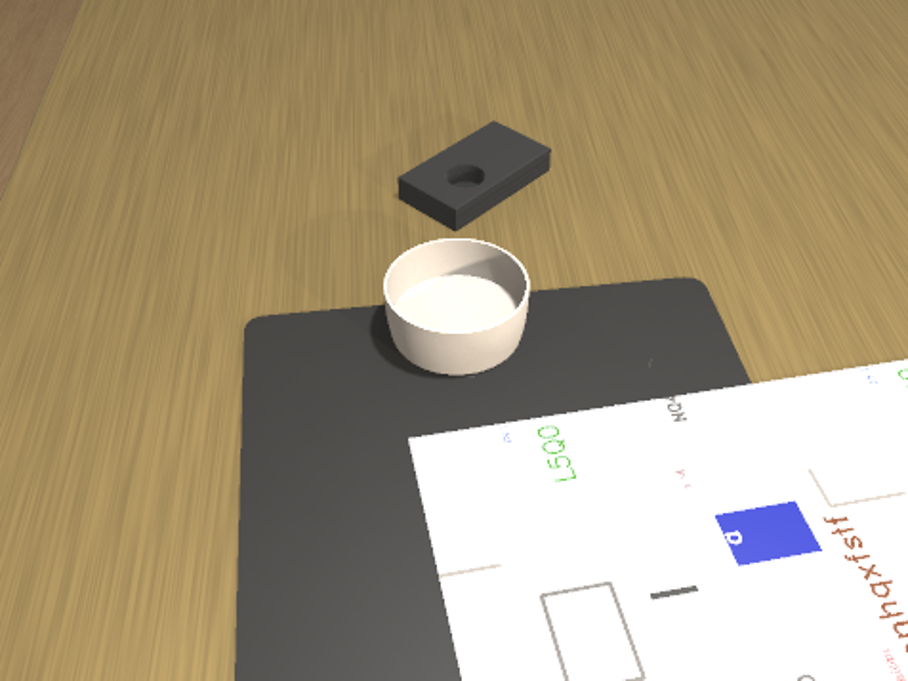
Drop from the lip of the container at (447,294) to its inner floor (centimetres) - 1.9 centimeters
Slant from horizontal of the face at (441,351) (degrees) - 86°
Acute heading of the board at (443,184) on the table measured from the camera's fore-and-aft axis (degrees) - 44°
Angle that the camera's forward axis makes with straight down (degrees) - 46°
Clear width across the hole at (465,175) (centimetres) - 2.0 centimeters
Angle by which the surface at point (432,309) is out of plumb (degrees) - 90°
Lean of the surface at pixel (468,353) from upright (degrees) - 5°
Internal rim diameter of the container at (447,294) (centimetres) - 5.8 centimeters
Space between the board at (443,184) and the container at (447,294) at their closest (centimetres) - 3.9 centimeters
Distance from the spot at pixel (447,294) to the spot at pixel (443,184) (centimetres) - 7.5 centimeters
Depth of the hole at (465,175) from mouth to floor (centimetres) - 1.0 centimeters
